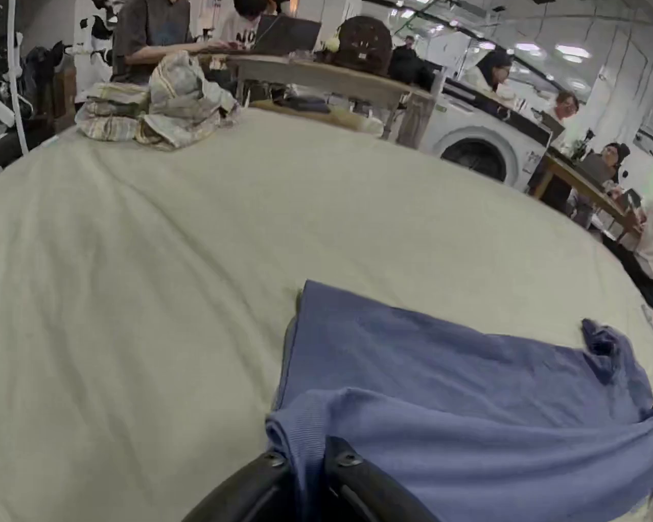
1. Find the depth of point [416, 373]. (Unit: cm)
I'd say 21.0 cm.
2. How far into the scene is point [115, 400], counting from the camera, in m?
The camera is 0.140 m from point [115, 400].
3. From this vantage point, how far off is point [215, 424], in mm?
Point [215, 424] sits about 150 mm away.
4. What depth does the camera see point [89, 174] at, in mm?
It's 333 mm away.
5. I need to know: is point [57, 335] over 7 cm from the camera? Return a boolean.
true
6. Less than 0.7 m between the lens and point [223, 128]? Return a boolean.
true
